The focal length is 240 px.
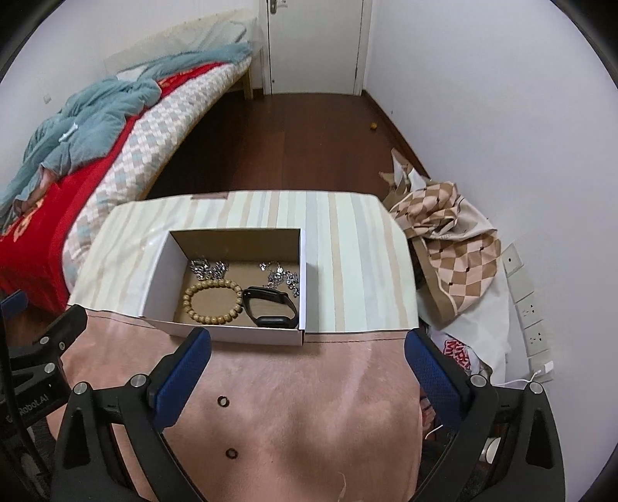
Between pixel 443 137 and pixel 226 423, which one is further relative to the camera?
pixel 443 137

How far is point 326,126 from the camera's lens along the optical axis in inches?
54.92

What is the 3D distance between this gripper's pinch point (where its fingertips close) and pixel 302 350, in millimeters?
144

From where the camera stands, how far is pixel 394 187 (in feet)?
2.54

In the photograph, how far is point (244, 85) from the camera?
1.59m

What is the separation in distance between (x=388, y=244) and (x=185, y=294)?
0.29m

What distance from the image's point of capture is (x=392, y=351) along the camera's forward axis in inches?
10.13

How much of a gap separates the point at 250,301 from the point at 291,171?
0.97 meters

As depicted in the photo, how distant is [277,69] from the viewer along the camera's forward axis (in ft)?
5.14

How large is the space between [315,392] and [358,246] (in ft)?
0.67

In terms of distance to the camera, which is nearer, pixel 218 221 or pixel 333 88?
pixel 218 221

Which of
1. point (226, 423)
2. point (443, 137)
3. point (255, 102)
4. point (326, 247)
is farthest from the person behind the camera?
point (255, 102)

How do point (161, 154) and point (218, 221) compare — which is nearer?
point (218, 221)

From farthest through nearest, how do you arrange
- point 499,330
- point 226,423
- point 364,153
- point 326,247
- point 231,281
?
point 364,153, point 499,330, point 326,247, point 231,281, point 226,423

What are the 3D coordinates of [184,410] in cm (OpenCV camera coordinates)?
(-14.2, 17.2, 21.0)

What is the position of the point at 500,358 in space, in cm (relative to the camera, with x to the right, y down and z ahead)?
(50.5, 25.2, 43.2)

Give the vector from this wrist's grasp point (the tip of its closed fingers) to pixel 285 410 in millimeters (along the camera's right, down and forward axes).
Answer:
(-25, 123, 92)

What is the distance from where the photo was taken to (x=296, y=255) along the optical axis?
30.5 centimetres

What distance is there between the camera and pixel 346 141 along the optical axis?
50.74 inches

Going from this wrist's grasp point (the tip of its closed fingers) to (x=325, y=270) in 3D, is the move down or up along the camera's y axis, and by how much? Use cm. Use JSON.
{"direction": "up", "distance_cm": 2.5}

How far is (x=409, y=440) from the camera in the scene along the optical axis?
198 mm

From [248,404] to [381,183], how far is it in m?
1.11

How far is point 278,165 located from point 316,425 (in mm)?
1158

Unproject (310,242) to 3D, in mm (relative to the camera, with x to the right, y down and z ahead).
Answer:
(4, -28, 339)

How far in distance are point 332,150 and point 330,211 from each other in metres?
1.03

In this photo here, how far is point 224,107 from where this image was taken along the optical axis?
1.62m

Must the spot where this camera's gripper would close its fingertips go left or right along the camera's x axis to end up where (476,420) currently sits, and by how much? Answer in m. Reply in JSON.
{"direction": "right", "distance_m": 0.048}
